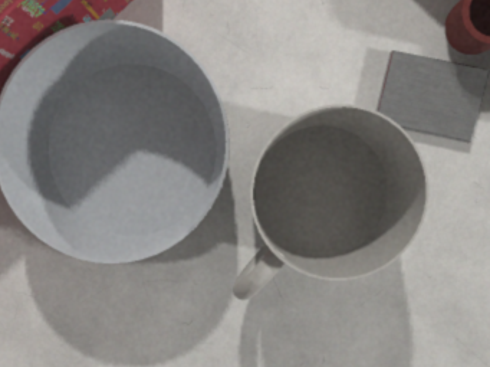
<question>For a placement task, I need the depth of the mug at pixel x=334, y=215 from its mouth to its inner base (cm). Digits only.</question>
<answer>7.8</answer>
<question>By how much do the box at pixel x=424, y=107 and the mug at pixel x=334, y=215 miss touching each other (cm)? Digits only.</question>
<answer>1.1</answer>
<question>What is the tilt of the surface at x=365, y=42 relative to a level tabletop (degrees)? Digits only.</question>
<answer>0</answer>
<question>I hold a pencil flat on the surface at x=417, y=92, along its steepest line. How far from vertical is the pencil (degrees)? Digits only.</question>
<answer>90</answer>
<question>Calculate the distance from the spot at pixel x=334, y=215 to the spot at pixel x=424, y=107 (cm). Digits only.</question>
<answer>7.7</answer>
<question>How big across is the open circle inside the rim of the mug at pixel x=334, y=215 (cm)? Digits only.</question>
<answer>7.7</answer>
